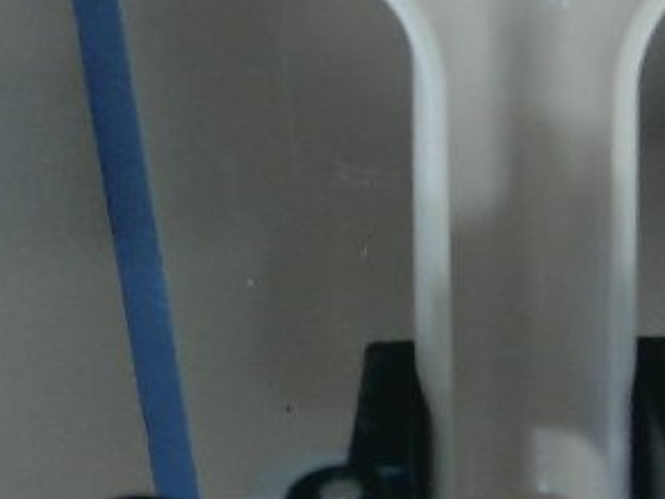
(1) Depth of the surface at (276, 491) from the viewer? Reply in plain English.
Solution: 26.5 cm.
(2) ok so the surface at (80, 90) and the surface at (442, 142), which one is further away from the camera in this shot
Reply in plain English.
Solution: That's the surface at (80, 90).
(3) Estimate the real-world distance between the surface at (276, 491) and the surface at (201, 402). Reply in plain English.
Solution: It's about 2.8 cm.
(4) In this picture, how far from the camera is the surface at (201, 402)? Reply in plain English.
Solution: Its depth is about 26.1 cm.
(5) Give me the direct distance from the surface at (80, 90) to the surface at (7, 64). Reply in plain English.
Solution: roughly 1.6 cm
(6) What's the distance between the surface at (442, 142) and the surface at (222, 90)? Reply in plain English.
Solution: They're about 10.6 cm apart.
